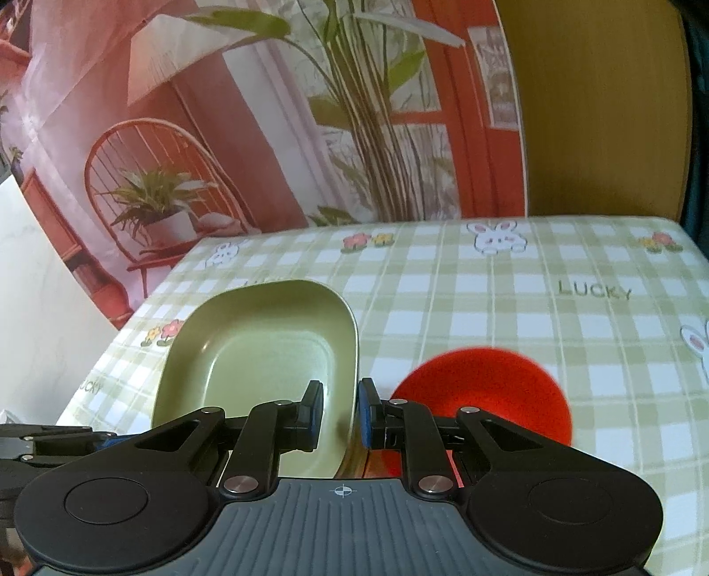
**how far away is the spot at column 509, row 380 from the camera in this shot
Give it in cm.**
20.2 cm, roughly.

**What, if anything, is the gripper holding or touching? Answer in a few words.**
The rim of a green dish

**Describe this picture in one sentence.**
A black two-fingered gripper reaches over a table with a checked cloth, where a green dish and a round red object sit in front of a backdrop showing a room with a chair and plants.

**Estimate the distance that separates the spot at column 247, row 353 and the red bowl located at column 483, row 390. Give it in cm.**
About 16.5 cm apart.

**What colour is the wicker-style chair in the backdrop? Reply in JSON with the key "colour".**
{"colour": "red"}

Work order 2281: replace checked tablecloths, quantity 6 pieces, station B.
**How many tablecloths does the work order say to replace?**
The work order says to replace 6 pieces.

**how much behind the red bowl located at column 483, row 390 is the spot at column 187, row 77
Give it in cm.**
Approximately 18.3 cm.

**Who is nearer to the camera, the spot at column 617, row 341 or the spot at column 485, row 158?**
The spot at column 617, row 341 is closest.

